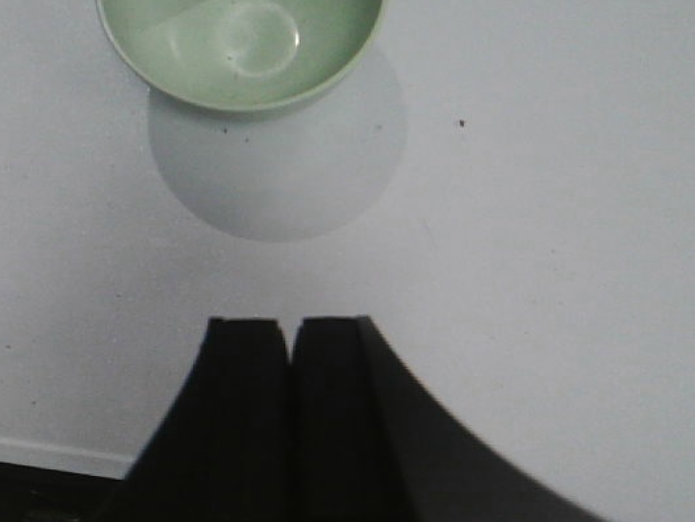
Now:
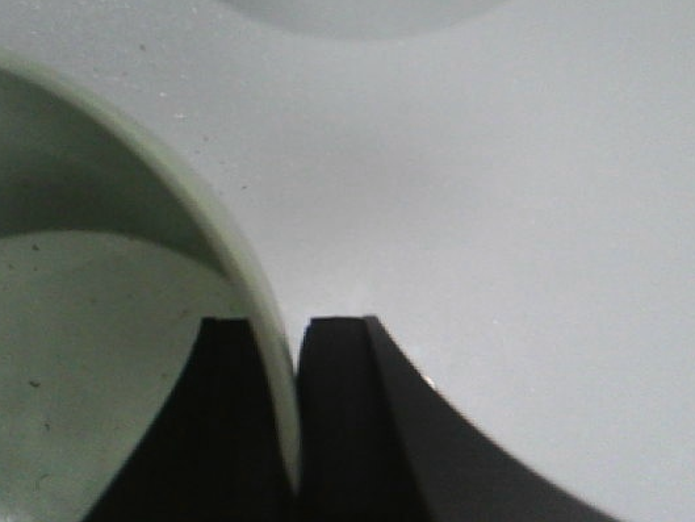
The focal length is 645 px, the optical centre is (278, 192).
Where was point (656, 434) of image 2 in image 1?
[547, 111]
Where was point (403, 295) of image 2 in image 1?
[394, 32]
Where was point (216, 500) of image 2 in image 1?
on the gripper
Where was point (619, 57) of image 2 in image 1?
out of view
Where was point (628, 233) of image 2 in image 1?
[518, 6]
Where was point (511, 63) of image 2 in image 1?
out of view
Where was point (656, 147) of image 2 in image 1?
out of view
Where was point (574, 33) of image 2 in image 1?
out of view
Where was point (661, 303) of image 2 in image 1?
[540, 41]
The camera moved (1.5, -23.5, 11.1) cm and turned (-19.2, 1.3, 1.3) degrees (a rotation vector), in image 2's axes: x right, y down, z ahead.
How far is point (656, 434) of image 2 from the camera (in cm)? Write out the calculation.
Same point in image 1: (547, 111)
Lens distortion: small
Corrected for the turn = (547, 111) rotated by (19.2, -1.3, -1.3) degrees = (553, -132)
Disparity in y = -132 - 434 = -566 px
Pixels from centre = -132 - 192 = -324 px
Depth = (focal length * move down - pixels from centre * move ahead) / disparity = (645 * (-23.5) - (-324) * 11.1) / (-566) = (-15157.5 - (-3596.4)) / (-566) = -11561.1 / (-566) = 20.4 cm
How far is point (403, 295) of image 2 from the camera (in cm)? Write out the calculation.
Same point in image 1: (394, 32)
Lens distortion: small
Corrected for the turn = (394, 32) rotated by (19.2, -1.3, -1.3) degrees = (389, -231)
Disparity in y = -231 - 295 = -526 px
Pixels from centre = -231 - 192 = -423 px
Depth = (focal length * move down - pixels from centre * move ahead) / disparity = (645 * (-23.5) - (-423) * 11.1) / (-526) = (-15157.5 - (-4695.3)) / (-526) = -10462.2 / (-526) = 19.9 cm
